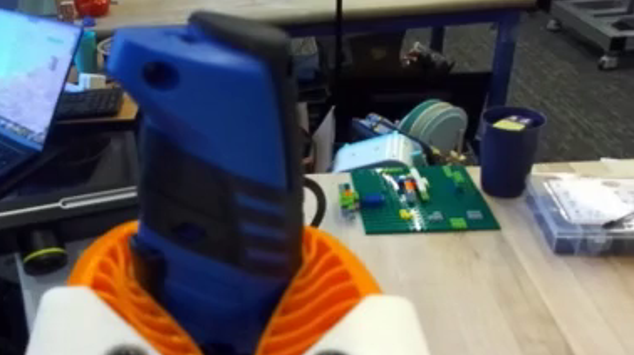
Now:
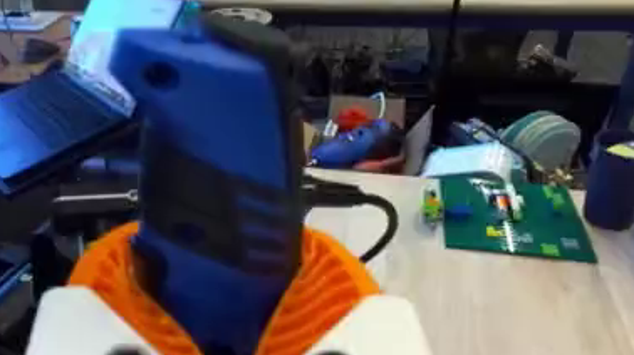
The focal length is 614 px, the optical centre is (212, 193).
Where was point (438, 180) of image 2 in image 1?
[349, 173]
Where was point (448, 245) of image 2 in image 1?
[368, 232]
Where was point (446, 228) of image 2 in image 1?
[364, 217]
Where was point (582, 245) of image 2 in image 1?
[485, 215]
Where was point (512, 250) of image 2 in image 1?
[425, 228]
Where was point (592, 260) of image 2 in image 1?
[496, 227]
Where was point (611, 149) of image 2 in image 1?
[496, 125]
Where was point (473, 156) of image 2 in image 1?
[377, 148]
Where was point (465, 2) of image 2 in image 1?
[346, 8]
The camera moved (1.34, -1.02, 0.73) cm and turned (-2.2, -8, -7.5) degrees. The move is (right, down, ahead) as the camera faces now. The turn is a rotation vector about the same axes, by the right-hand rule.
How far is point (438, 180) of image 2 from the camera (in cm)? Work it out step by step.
Same point in image 1: (349, 173)
Lens distortion: small
With the camera's turn undone = (349, 173) rotated by (2.2, 8, 7.5) degrees = (446, 173)
Shift in x = 446 - 438 = 8 px, too small to triangulate
Estimated depth ~ 82.2 cm
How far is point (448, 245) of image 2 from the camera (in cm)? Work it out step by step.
Same point in image 1: (368, 232)
Lens distortion: small
With the camera's turn undone = (368, 232) rotated by (2.2, 8, 7.5) degrees = (457, 236)
Shift in x = 457 - 448 = 9 px, too small to triangulate
Estimated depth ~ 69.9 cm
